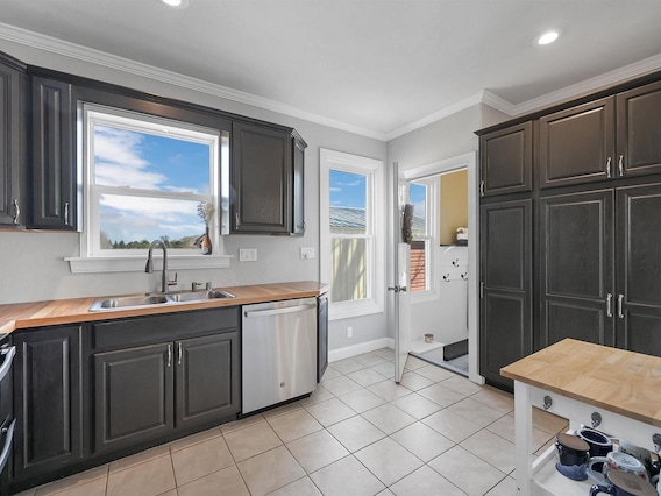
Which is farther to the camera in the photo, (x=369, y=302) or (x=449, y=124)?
(x=369, y=302)

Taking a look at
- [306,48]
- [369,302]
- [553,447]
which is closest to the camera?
[553,447]

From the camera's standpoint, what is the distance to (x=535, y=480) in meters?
1.22

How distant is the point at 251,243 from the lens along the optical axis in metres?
3.03

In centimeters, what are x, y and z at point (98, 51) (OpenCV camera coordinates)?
(-173, -146, 228)

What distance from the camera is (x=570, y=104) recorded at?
231 cm

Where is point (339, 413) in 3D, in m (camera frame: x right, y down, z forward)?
(0.07, 1.33, 2.47)

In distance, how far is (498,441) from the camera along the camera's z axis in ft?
6.85

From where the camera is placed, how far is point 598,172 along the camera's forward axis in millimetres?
2184

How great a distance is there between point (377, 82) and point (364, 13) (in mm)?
850

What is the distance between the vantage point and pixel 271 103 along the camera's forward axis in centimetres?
311

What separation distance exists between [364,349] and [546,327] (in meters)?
2.00

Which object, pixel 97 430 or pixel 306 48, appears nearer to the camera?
pixel 97 430

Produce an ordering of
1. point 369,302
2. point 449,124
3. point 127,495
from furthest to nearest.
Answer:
1. point 369,302
2. point 449,124
3. point 127,495

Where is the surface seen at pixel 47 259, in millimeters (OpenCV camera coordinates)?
(-1990, 78, 2151)

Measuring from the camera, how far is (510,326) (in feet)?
8.80

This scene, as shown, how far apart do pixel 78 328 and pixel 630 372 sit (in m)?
2.70

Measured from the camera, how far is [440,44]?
223 centimetres

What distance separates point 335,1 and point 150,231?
7.11 ft

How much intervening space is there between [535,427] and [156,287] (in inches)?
122

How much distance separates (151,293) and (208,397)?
3.10ft

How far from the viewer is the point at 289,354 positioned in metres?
2.52

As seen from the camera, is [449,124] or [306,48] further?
[449,124]
